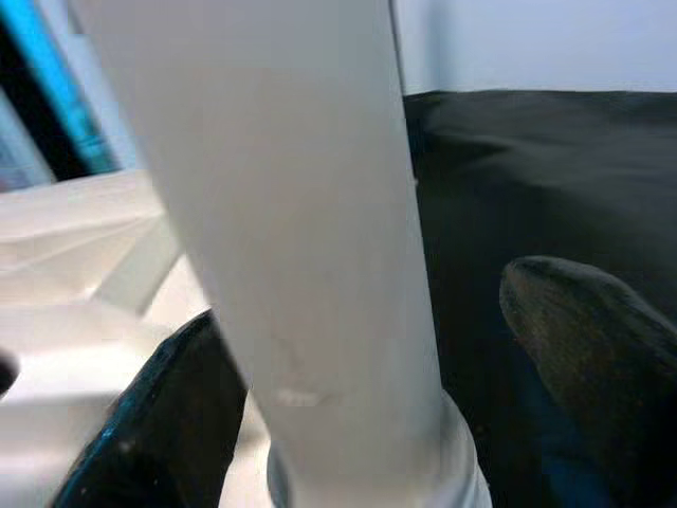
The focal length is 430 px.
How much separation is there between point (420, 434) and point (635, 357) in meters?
0.034

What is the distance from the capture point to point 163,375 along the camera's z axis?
66 mm

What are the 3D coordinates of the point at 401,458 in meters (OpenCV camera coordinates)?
(0.010, 0.034, 0.069)

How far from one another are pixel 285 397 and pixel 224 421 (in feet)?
0.056

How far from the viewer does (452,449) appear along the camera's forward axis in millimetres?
76

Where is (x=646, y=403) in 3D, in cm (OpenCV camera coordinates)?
(4.3, 2.2, 6.0)

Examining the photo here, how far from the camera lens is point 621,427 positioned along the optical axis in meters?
0.064

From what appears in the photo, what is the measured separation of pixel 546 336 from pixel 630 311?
0.058 feet

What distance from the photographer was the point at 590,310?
0.071 m

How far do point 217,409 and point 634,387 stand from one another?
66 mm

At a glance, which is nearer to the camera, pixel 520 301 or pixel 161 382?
pixel 161 382

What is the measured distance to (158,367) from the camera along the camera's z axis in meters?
0.066

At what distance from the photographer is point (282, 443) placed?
2.84 inches

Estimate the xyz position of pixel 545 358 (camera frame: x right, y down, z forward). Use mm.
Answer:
(41, 22, 85)

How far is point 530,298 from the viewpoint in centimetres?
8.9

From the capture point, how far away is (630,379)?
0.062 metres

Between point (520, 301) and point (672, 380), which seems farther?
point (520, 301)

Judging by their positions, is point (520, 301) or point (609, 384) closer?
point (609, 384)

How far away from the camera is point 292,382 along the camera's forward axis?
6.2cm
